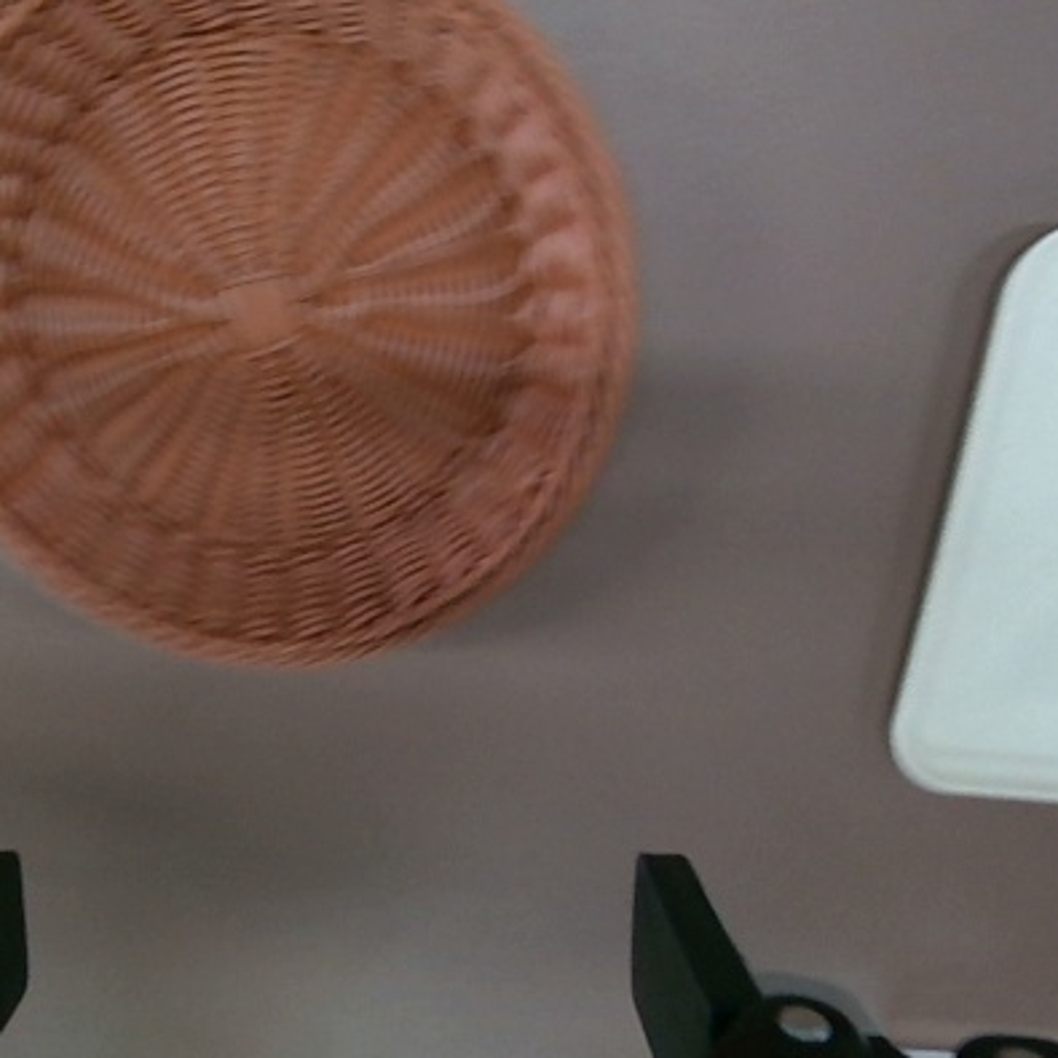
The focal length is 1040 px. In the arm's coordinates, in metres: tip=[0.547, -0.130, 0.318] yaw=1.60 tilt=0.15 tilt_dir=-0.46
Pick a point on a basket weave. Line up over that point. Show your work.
Basket weave: at (261, 253)
Spot straight below the gripper: (431, 449)
Gap right in the image ≈ -0.072 m
Gap up in the image ≈ 0.085 m
Image right, in the arm's axes = (cos(yaw), sin(yaw)) = (cos(1.60), sin(1.60)) = (-0.029, 1.000)
Image up, in the arm's axes = (-sin(yaw), cos(yaw)) = (-1.000, -0.029)
Move = gap right * image right + gap up * image up = -0.072 * (-0.029, 1.000) + 0.085 * (-1.000, -0.029) = (-0.083, -0.074) m
New position = tip + move = (0.547, -0.130) + (-0.083, -0.074) = (0.464, -0.204) m
Distance to move = sqrt((-0.083)^2 + (-0.074)^2) = 0.111 m
Lined up before the move (within 0.02 m)? 0.111 >= 0.02, so no
